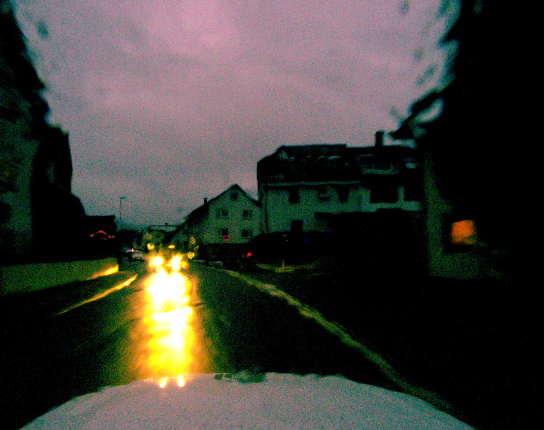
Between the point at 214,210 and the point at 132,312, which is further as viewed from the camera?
the point at 214,210

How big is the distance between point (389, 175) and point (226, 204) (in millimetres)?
27415

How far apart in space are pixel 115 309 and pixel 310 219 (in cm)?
2023

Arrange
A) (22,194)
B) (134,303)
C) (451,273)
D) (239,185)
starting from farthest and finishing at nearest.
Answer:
1. (239,185)
2. (22,194)
3. (451,273)
4. (134,303)

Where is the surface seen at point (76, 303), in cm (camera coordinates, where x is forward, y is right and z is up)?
(886, -578, -254)

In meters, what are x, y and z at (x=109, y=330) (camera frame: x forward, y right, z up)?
(5.93, -3.19, -2.23)

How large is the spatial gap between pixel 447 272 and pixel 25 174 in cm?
1768

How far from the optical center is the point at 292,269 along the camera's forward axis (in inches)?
831

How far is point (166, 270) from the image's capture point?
25059 millimetres

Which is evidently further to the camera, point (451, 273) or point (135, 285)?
point (135, 285)

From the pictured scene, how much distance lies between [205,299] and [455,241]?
8540 millimetres

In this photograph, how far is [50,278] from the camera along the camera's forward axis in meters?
12.0

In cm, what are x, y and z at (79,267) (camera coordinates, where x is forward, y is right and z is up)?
(1470, -932, -245)

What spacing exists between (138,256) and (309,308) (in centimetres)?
4087

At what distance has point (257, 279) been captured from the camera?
15936mm

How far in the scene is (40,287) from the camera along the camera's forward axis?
11133 millimetres

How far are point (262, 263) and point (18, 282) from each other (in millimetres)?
16122

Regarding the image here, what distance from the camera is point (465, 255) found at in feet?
35.3

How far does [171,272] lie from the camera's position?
2510cm

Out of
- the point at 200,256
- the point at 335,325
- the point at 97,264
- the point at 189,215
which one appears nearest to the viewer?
the point at 335,325

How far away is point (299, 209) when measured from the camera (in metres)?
27.0

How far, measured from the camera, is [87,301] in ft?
31.3
